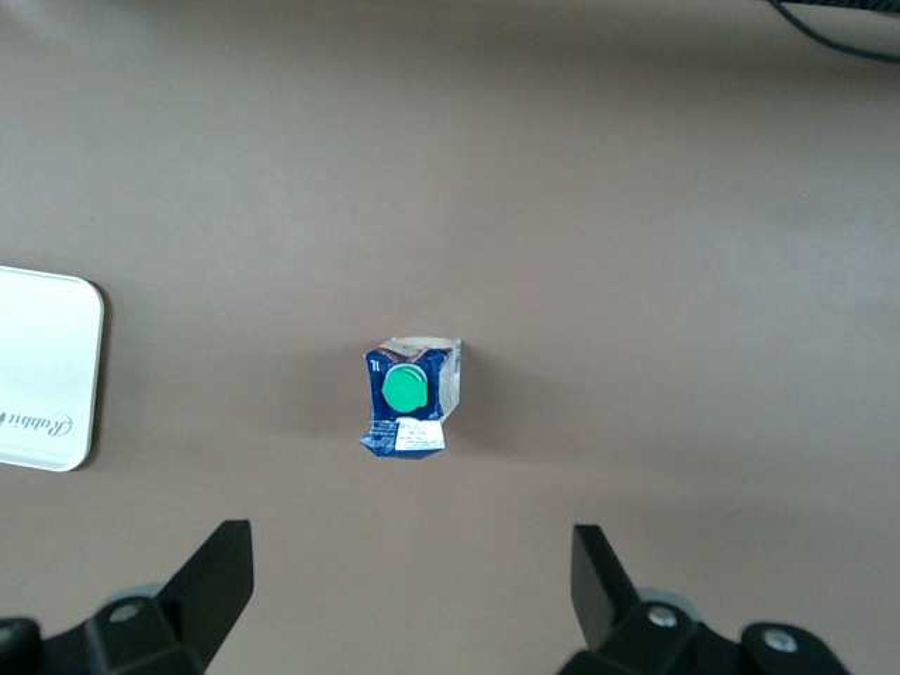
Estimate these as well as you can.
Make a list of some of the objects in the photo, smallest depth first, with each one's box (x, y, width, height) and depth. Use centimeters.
- blue milk carton: [361, 338, 100, 120]; 36.9 cm
- white plastic box: [0, 267, 104, 204]; 60.1 cm

